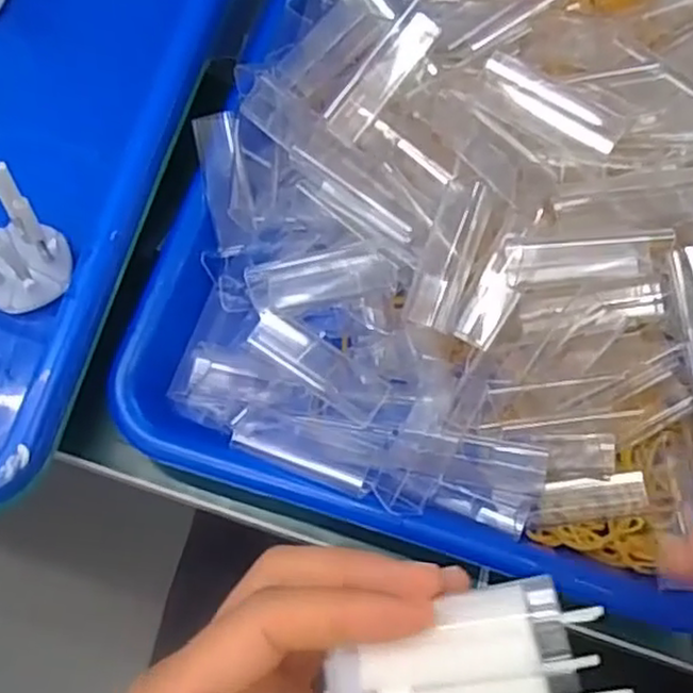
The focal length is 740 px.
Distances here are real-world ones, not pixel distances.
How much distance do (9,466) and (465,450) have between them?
175mm

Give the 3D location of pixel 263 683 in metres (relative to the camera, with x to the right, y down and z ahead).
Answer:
(-0.025, 0.101, 0.219)

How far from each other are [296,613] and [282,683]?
4.6 cm

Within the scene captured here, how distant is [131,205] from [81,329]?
2.23 inches

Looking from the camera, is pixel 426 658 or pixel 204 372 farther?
pixel 204 372

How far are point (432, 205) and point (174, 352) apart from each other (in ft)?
0.41

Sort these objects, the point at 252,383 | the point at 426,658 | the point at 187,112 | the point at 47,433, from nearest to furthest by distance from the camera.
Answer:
the point at 426,658
the point at 47,433
the point at 252,383
the point at 187,112

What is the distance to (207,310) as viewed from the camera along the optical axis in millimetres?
315

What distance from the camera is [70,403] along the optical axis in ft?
0.92

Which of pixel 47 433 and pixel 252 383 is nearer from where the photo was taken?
pixel 47 433

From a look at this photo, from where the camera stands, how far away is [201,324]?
312 mm

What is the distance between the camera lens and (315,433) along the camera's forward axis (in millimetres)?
300

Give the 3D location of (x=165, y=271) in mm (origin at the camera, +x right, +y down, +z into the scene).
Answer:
(-76, -31, 301)

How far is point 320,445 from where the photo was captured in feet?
0.98

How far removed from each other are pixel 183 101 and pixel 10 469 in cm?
17.3

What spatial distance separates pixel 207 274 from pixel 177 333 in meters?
0.03

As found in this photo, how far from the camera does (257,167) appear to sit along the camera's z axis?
0.31 meters

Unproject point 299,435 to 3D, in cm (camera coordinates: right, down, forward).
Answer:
(-2.0, 3.6, 29.8)

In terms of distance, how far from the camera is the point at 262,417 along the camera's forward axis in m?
0.29

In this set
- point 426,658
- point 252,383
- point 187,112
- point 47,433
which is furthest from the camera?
point 187,112

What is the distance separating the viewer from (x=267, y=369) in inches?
11.67

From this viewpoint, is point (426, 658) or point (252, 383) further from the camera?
point (252, 383)

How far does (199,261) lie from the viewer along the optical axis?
1.021ft
